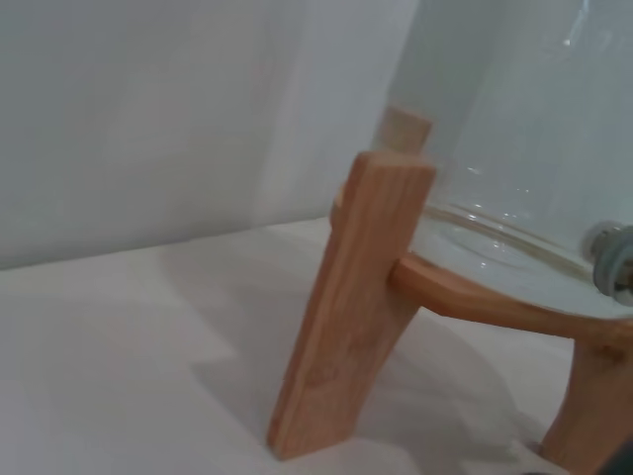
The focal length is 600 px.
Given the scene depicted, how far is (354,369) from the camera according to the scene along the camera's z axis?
260mm

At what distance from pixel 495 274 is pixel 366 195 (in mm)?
70

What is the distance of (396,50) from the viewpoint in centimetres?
47.6

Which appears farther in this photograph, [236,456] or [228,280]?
[228,280]

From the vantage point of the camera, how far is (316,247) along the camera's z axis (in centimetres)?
47.5

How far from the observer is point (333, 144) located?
0.489 m

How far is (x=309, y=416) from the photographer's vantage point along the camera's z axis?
0.259 meters

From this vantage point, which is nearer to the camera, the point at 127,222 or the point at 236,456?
the point at 236,456

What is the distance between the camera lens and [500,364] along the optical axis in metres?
0.394

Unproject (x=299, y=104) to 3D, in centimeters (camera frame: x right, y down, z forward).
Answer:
(-0.8, -9.8, 43.4)

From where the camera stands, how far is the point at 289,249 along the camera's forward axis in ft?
1.500

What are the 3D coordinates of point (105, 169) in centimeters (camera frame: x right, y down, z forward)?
(-11.8, -4.1, 35.1)

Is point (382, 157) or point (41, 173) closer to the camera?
point (382, 157)

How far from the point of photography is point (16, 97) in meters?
0.294

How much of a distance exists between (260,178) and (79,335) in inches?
7.56

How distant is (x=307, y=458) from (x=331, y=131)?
0.914ft

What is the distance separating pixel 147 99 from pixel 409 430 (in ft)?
0.758

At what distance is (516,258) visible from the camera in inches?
10.27

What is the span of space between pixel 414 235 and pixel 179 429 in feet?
0.434

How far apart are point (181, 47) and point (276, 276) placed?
15.9 centimetres

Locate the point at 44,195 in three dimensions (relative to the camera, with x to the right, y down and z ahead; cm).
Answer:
(-14.5, -2.5, 33.3)
